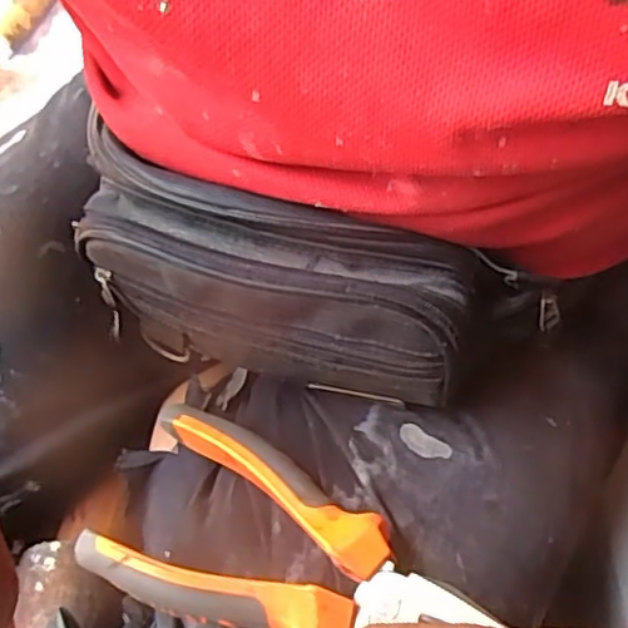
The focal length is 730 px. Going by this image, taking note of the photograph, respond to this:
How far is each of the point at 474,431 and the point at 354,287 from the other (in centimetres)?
10.7

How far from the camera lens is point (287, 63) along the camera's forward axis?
0.762 ft

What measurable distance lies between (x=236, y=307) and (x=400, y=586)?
5.12 inches

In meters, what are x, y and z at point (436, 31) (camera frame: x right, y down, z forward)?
(0.036, -0.083, 0.217)

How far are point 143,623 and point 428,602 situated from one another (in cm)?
18.9

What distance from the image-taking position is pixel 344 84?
23.3cm

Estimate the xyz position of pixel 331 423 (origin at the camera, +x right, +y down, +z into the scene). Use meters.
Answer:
(0.009, 0.053, 0.355)

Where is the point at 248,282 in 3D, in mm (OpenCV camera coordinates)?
(-27, -13, 298)

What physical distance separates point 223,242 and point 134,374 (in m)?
0.146

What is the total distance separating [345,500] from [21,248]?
0.225 meters

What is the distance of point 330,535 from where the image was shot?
29.4 centimetres

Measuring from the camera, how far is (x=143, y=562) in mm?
307

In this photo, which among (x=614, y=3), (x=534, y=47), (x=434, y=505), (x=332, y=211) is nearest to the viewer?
(x=614, y=3)

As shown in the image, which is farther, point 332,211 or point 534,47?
point 332,211

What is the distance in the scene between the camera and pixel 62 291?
40.1cm

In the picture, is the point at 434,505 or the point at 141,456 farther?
the point at 141,456

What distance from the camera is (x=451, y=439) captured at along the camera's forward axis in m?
0.348

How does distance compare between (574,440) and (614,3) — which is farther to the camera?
(574,440)

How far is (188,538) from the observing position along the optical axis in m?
0.336

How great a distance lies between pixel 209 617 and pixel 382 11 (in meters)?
0.234

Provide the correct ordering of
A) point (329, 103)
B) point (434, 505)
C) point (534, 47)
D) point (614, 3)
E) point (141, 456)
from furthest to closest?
1. point (141, 456)
2. point (434, 505)
3. point (329, 103)
4. point (534, 47)
5. point (614, 3)

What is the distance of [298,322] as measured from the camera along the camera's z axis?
0.308m

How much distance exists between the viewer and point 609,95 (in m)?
0.211
